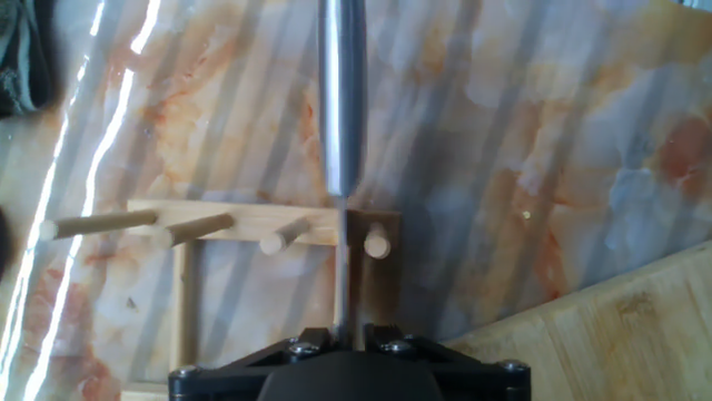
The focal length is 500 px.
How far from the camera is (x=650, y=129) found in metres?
0.29

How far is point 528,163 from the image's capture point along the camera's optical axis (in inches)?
11.71

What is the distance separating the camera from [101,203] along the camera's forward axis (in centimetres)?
30.3

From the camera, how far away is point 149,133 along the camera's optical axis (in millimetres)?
300

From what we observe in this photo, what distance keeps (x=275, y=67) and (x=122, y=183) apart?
0.11 metres

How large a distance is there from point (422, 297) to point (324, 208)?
80 millimetres

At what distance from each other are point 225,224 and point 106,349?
110 mm

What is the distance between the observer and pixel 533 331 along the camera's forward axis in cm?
28.3

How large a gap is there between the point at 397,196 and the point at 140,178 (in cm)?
15.4

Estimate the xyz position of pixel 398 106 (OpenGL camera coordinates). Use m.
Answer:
(0.023, 0.053, -0.298)

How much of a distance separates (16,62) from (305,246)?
0.19 m

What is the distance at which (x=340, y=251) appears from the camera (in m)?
0.29

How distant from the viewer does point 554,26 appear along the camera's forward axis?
295 millimetres

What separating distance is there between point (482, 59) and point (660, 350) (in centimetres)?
19.2

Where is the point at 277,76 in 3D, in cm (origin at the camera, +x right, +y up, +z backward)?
(-4.8, 7.1, -29.8)

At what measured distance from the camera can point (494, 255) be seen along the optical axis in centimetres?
30.0

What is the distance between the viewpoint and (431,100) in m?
0.30

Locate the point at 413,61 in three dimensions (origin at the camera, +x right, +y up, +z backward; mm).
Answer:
(32, 79, -296)
